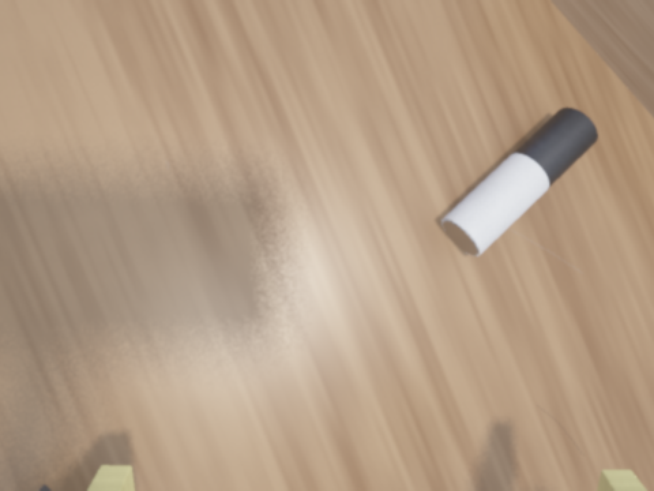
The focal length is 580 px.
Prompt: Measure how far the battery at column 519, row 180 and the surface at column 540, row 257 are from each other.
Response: About 2.9 centimeters, straight-line.

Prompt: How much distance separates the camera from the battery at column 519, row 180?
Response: Estimated at 15.9 centimeters.

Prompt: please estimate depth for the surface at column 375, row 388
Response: 16.3 centimeters.

